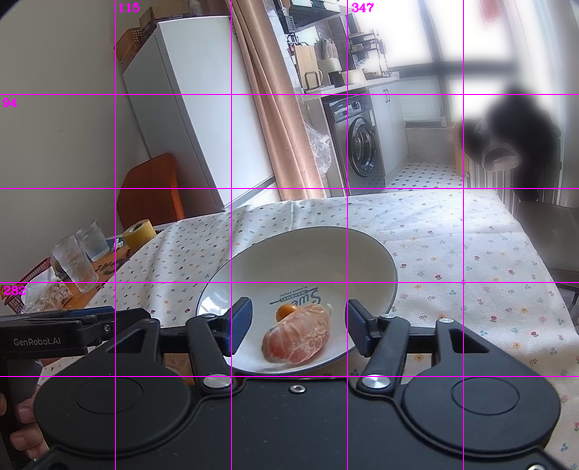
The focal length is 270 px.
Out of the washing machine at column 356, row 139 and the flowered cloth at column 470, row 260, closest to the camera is the flowered cloth.
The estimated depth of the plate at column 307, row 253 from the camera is 33 centimeters.
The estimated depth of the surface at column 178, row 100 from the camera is 89 centimeters.
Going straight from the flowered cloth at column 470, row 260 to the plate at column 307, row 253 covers 20 centimeters.
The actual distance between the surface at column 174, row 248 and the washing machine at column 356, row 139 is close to 157 centimeters.
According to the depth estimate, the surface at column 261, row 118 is 116 centimeters from the camera.
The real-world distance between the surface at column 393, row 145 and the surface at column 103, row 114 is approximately 224 centimeters.
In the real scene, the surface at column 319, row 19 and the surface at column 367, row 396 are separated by 263 centimeters, point to point.
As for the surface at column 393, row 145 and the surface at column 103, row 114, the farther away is the surface at column 393, row 145.
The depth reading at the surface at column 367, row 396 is 5 centimeters.
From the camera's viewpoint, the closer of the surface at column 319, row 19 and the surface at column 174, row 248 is the surface at column 174, row 248.
